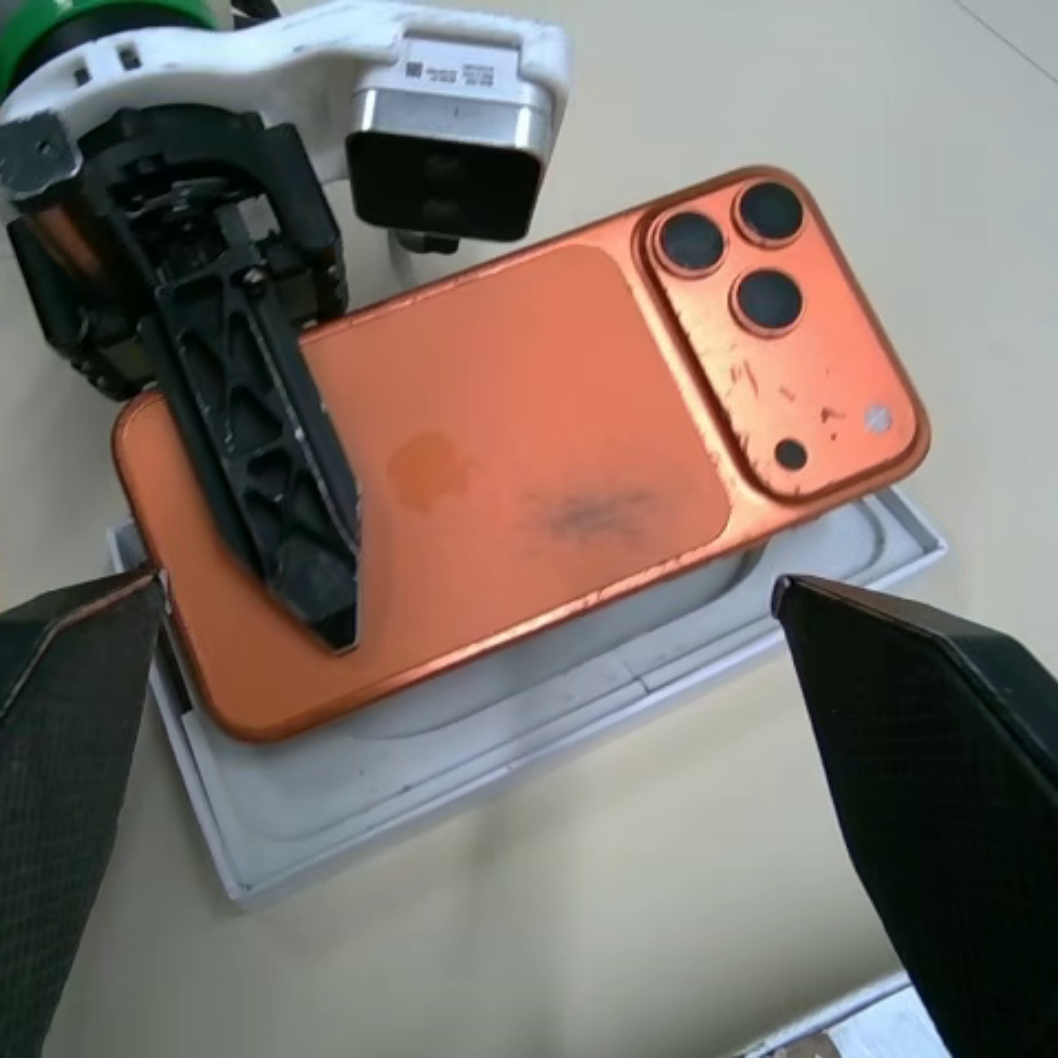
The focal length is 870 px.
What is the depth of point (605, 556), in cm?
18.0
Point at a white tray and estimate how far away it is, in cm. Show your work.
Location: (294, 805)
Endpoints: (188, 787), (913, 507)
Apparent size = √((913 - 188)² + (787 - 507)²) = 777 px
Actual size ≈ 18.9 cm
Depth = focal length · actual size / apparent size = 870 · 18.9 / 777 = 21.2 cm
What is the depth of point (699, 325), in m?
0.191
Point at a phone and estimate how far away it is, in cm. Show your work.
Location: (596, 413)
Endpoints: (454, 277), (584, 611)
Apparent size = √((584 - 454)² + (611 - 277)²) = 358 px
Actual size ≈ 7.8 cm
Depth = focal length · actual size / apparent size = 870 · 7.8 / 358 = 19.0 cm
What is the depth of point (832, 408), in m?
0.187
